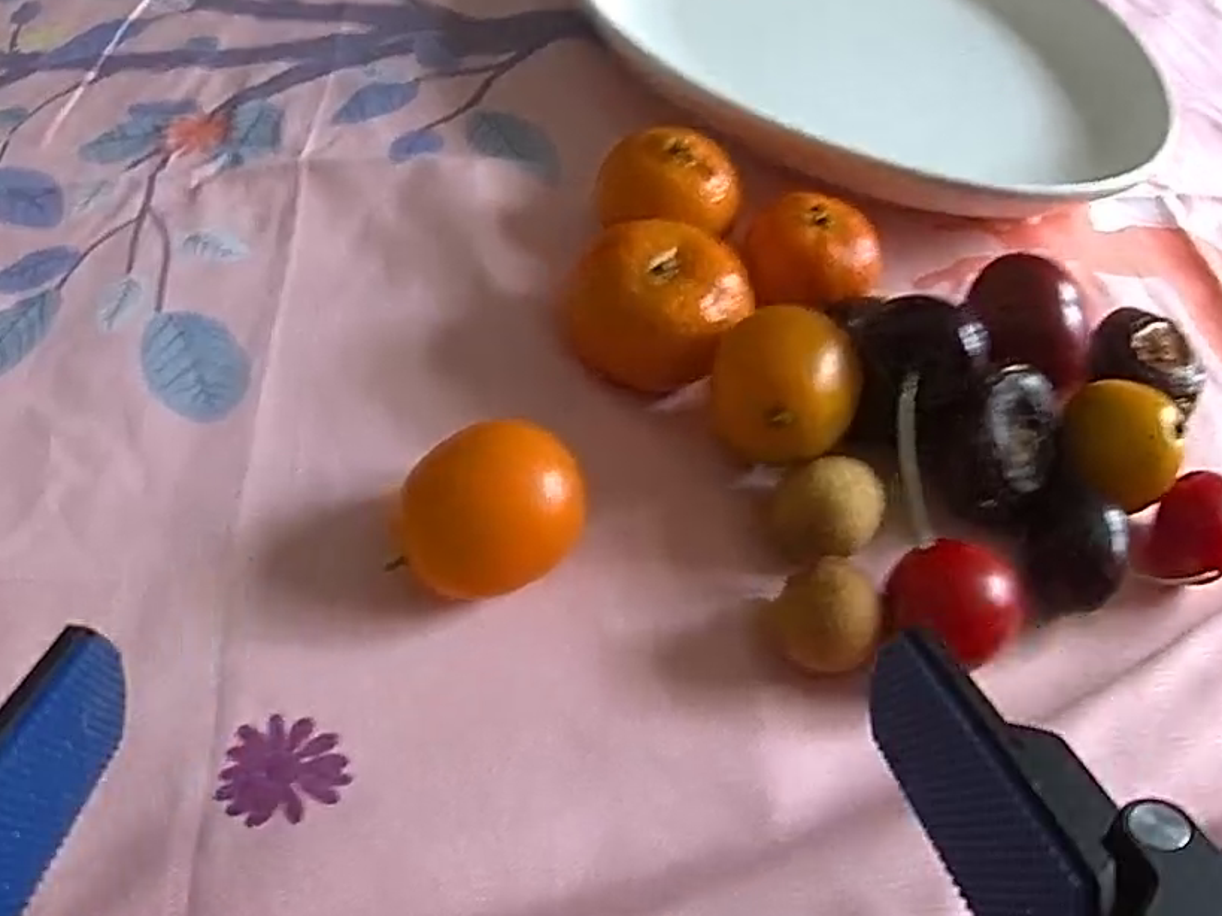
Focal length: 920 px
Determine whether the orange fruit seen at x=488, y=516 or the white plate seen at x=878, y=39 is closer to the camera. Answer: orange fruit
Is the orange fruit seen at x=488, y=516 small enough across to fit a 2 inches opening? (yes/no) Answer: yes
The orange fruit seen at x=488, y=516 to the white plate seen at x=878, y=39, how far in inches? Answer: 11.2
